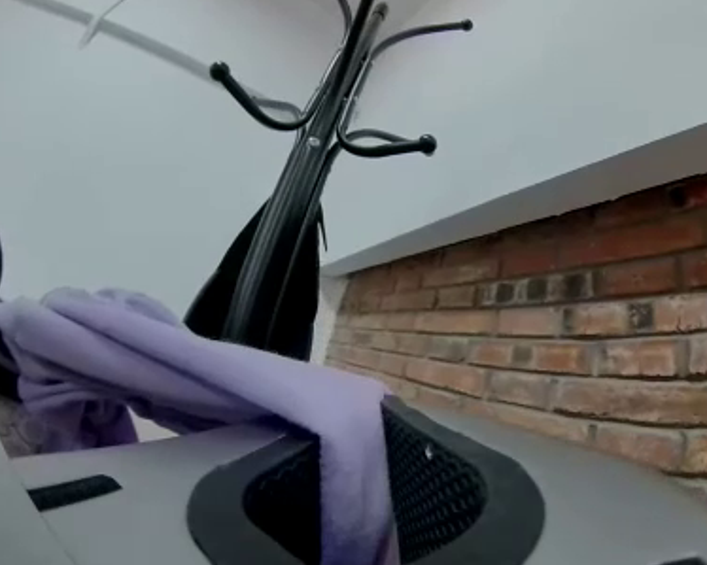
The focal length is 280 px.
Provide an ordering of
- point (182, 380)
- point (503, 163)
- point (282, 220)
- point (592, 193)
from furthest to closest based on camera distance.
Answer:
point (503, 163) → point (592, 193) → point (282, 220) → point (182, 380)

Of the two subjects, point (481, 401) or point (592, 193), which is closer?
point (592, 193)

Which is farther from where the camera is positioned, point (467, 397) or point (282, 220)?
point (467, 397)

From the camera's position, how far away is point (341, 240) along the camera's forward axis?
885 mm

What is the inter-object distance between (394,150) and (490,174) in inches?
9.57

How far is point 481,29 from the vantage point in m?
0.58

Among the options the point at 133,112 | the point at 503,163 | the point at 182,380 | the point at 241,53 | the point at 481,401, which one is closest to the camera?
the point at 182,380

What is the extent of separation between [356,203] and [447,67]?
50.4cm

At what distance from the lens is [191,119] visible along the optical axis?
104.1cm

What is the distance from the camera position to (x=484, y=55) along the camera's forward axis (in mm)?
532

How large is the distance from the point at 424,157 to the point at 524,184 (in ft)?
1.04

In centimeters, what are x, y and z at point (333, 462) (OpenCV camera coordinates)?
(-0.7, 5.9, 8.7)

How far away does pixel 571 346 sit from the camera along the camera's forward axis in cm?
35.5

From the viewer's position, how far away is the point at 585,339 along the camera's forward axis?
340 mm

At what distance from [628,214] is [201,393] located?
543 mm

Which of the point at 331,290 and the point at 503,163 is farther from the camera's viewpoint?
the point at 331,290

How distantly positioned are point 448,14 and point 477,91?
28.59 inches

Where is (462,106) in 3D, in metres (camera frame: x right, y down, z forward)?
(0.245, -0.400, 0.553)

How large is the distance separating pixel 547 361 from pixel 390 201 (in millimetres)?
503

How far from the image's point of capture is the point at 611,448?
25.6 cm

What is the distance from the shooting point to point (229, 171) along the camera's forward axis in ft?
3.66

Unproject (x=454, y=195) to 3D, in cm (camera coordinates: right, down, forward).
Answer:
(18.5, -15.9, 48.8)

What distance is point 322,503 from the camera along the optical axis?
86 mm
